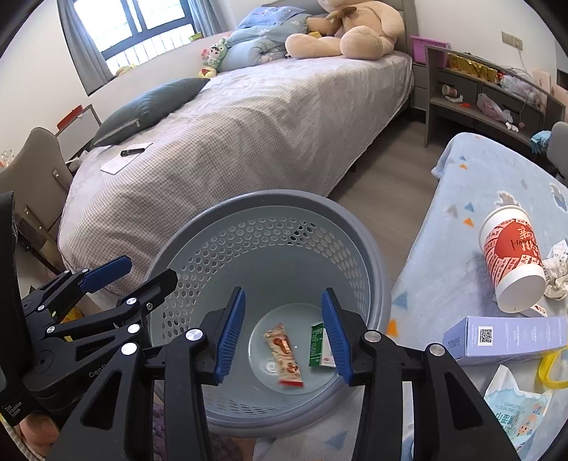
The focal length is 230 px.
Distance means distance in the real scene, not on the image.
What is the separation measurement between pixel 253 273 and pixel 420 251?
0.250 meters

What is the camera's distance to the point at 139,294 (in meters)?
0.120

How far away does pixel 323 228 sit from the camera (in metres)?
0.253

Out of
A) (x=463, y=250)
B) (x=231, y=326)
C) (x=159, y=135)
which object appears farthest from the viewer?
(x=159, y=135)

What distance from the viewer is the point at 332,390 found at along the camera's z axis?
116 mm

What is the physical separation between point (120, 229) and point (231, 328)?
38.6 cm

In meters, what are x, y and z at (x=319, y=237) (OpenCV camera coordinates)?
(0.044, 0.009, 0.273)

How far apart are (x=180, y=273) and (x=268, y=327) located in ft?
0.710

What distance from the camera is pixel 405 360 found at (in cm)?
6.5

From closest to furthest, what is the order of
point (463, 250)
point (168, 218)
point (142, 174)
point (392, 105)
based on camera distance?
point (463, 250)
point (142, 174)
point (168, 218)
point (392, 105)

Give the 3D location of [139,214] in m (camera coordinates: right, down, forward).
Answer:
(-0.279, -0.033, 0.371)

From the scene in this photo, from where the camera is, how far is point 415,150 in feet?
3.361

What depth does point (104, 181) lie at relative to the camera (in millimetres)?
377

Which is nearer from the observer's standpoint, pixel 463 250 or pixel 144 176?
pixel 463 250

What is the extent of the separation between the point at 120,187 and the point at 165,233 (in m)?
0.135

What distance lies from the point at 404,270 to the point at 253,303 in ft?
0.932

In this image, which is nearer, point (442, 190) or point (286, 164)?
point (442, 190)

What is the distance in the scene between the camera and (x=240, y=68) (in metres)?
1.256

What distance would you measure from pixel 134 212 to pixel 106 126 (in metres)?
0.556

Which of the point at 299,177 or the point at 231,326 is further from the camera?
the point at 299,177

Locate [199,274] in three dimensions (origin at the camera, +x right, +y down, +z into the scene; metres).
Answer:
(-0.121, 0.062, 0.300)

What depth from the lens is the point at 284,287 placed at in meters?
0.383

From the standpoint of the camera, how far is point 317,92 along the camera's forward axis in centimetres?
56.2
